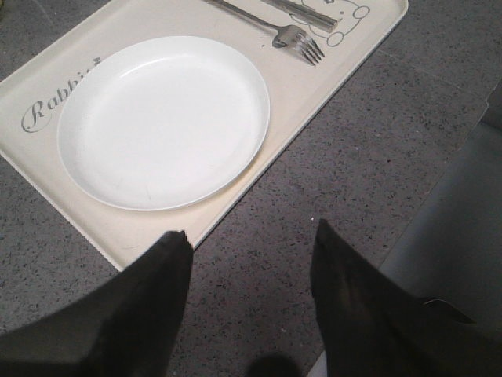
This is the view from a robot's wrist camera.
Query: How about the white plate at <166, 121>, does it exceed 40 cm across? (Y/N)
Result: N
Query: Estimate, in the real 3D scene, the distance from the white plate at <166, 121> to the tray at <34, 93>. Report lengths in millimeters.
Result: Around 145 mm.
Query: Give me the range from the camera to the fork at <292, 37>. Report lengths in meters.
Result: Estimated at 0.389 m.
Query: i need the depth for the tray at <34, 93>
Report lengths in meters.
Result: Roughly 0.384 m from the viewpoint.
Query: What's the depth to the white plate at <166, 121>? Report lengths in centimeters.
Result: That's 35.0 cm.
